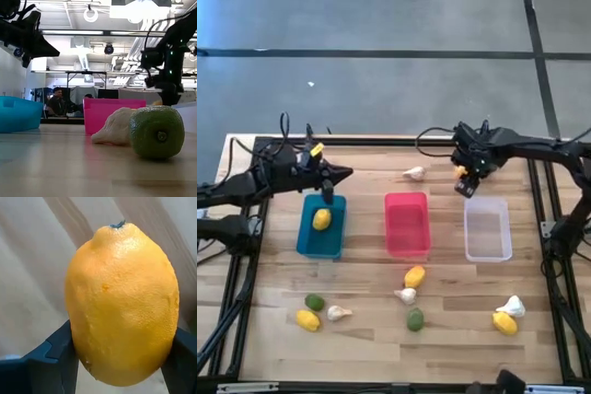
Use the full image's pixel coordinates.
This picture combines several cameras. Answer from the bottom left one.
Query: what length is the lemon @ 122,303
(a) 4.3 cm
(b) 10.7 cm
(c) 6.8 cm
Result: c
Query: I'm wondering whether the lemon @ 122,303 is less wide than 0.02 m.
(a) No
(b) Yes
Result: a
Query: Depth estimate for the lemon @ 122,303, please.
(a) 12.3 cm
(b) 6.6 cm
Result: b
